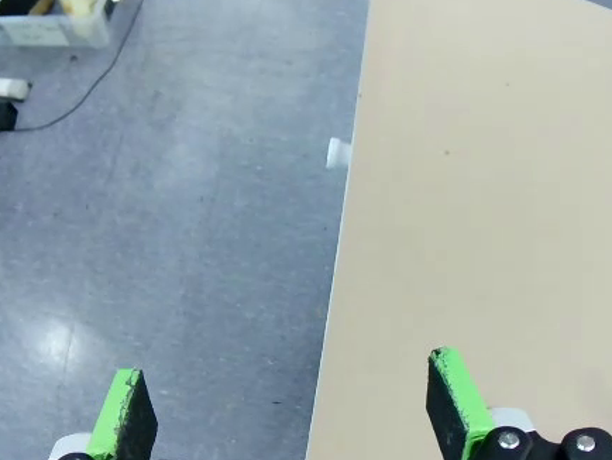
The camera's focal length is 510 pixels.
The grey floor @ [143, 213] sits 1.33 m from the camera.
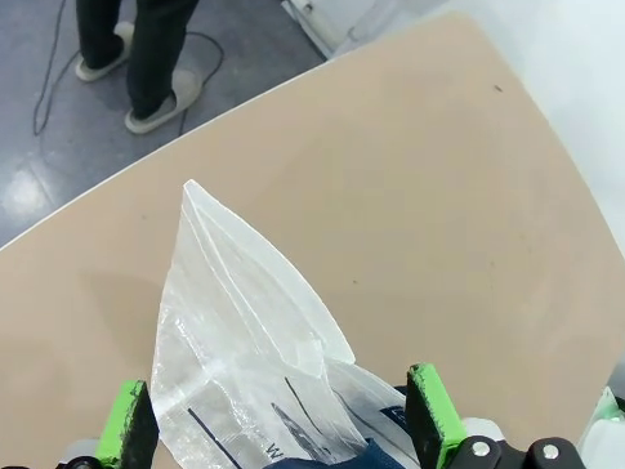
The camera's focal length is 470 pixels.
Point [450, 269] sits 0.49 m from the camera.
